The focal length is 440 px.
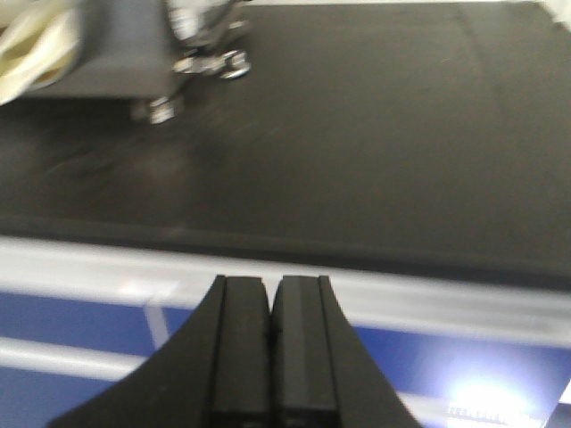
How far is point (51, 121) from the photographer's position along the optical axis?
50.0 centimetres

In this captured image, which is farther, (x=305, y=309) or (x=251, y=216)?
(x=251, y=216)

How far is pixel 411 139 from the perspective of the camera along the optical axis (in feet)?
1.43

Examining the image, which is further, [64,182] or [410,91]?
[410,91]

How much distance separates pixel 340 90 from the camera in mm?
525

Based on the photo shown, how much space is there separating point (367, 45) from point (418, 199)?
1.120 feet

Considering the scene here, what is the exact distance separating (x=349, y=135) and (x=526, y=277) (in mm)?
205

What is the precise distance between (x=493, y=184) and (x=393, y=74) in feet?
0.75

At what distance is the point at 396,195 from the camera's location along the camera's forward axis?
0.37 meters

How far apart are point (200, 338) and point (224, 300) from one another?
0.02m

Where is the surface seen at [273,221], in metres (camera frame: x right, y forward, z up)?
(-0.001, 0.356, -0.022)

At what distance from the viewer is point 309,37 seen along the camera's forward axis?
0.66m

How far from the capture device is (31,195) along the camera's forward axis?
401mm

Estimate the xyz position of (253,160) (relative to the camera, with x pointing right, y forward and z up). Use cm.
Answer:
(-2.0, 42.1, 3.2)

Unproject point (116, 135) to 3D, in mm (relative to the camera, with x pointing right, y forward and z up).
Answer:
(-170, 473, 62)

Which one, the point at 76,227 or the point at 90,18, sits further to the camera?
the point at 90,18

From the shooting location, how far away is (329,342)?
0.09 m

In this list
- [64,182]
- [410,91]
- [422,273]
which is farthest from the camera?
[410,91]

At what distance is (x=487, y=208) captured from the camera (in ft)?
1.17

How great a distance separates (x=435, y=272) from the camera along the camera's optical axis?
12.83 inches

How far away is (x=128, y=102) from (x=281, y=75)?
0.630ft

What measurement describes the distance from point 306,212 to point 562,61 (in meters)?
0.43

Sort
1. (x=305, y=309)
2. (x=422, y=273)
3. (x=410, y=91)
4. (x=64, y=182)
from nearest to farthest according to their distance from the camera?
(x=305, y=309) → (x=422, y=273) → (x=64, y=182) → (x=410, y=91)
